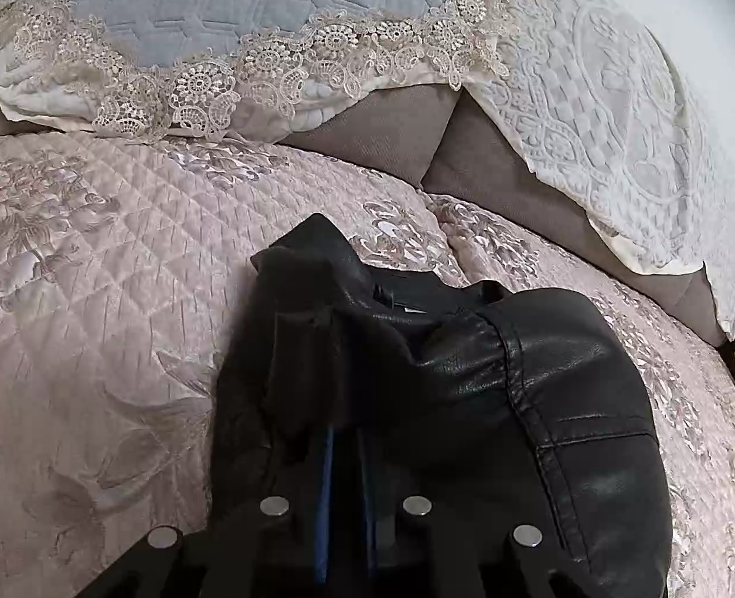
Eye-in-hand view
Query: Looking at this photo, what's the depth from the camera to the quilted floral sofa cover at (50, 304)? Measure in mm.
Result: Somewhere near 116 mm.
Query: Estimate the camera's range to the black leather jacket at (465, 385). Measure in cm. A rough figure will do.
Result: Approximately 13 cm.
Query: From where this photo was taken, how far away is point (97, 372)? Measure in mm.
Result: Close to 106 mm.
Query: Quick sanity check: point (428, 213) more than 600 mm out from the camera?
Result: no
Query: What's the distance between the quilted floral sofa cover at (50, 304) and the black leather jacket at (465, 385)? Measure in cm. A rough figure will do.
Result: Straight line: 19 cm.
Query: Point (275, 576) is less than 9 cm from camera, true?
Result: yes
